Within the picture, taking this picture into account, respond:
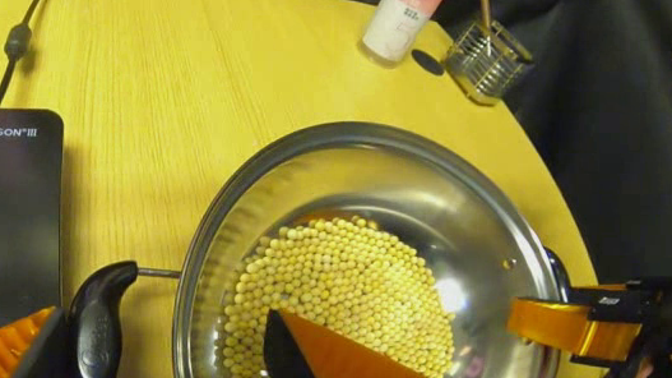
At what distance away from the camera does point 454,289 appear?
27.5 centimetres

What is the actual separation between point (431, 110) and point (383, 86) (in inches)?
2.60

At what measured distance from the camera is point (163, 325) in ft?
0.632

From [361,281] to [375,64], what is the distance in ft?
1.009

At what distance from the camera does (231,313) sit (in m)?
0.193

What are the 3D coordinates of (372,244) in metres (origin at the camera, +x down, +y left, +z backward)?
(0.040, -0.025, -0.264)

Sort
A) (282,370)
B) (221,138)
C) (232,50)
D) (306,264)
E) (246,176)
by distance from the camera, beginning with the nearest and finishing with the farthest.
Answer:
(282,370), (246,176), (306,264), (221,138), (232,50)

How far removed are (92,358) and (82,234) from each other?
0.114m

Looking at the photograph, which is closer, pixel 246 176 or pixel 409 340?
pixel 246 176

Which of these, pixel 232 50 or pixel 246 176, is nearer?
pixel 246 176

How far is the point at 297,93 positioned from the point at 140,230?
206mm

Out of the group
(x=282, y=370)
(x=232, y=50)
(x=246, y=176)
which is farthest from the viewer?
(x=232, y=50)

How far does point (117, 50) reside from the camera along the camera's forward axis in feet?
0.955

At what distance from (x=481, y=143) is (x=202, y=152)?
33.4 centimetres

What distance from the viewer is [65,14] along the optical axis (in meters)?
0.285

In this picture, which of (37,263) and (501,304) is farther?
(501,304)

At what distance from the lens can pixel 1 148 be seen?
15.4 cm

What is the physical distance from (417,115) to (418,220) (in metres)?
0.191

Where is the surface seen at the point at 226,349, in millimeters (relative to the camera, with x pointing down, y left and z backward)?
(90, 47, -182)

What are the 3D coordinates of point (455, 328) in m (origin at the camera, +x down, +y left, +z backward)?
(0.107, -0.091, -0.264)

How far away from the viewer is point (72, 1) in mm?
298

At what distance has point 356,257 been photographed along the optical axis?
0.829 feet

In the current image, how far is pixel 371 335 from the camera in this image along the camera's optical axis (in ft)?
0.761
